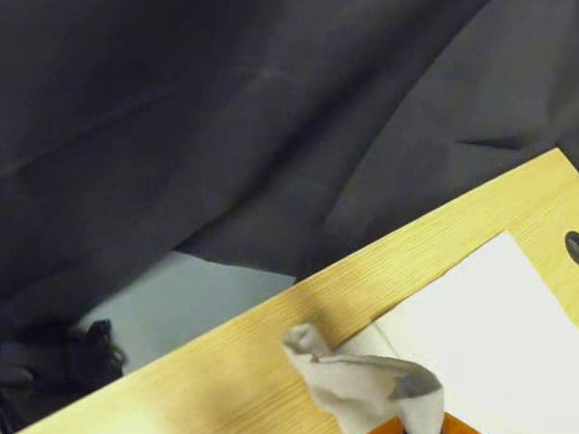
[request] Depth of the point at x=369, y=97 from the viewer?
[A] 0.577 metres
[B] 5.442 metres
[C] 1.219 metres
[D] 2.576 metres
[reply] A
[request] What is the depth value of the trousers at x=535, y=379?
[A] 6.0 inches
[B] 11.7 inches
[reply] B
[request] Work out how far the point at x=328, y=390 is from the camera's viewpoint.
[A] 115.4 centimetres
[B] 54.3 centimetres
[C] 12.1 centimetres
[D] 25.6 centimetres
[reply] D
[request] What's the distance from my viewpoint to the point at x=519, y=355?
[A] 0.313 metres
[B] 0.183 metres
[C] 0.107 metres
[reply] A
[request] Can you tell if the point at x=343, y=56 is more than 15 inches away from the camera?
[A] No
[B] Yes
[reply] B
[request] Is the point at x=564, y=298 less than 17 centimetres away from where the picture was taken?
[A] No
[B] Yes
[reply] A
